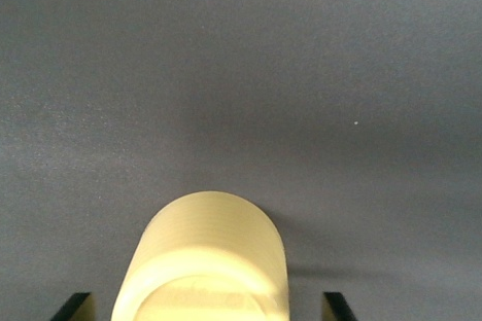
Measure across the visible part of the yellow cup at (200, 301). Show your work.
Actual span ≈ 5.4 cm
Edges: (115, 301), (287, 301)
Span in the image = 287 - 115 = 172 px
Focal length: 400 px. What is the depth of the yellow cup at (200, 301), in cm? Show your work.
Depth = focal length * actual span / span in the image = 400 * 5.4 / 172 = 12.6 cm
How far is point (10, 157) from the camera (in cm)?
19.7
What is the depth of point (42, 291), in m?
0.200
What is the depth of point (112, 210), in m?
0.198
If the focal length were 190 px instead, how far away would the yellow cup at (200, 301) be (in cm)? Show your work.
Depth = focal length * actual span / span in the image = 190 * 5.4 / 172 = 6.0 cm
